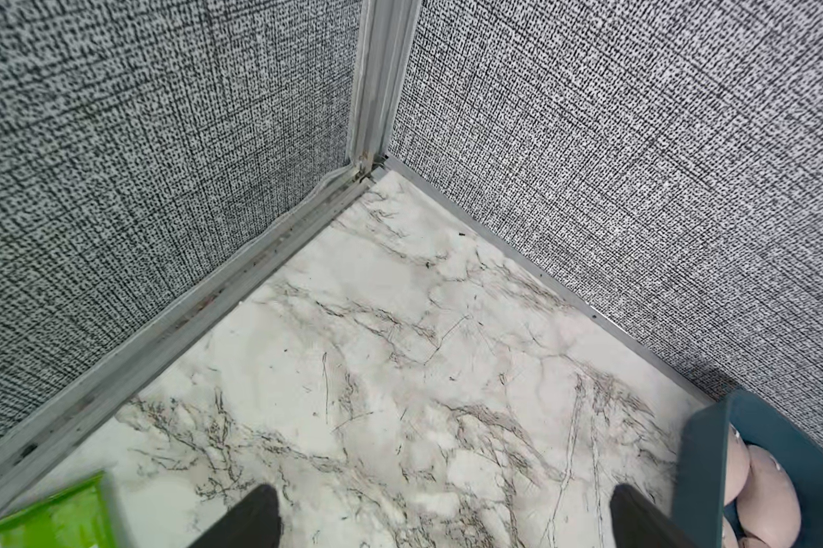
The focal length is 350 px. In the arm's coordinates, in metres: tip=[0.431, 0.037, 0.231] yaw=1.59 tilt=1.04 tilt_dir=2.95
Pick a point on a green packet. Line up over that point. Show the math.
Green packet: pixel (61, 537)
Going straight down, the gripper lands at: (341, 515)
Gap right in the image ≈ -0.164 m
Gap up in the image ≈ -0.011 m
Image right, in the arm's axes = (cos(yaw), sin(yaw)) = (cos(1.59), sin(1.59)) = (-0.019, 1.000)
Image up, in the arm's axes = (-sin(yaw), cos(yaw)) = (-1.000, -0.019)
Move = gap right * image right + gap up * image up = -0.164 * (-0.019, 1.000) + (-0.011) * (-1.000, -0.019) = (0.014, -0.164) m
New position = tip + move = (0.431, 0.037) + (0.014, -0.164) = (0.445, -0.127) m
Length of the move = sqrt(0.014^2 + (-0.164)^2) = 0.165 m
Lined up before moving (within 0.02 m)? 0.165 >= 0.02, so no
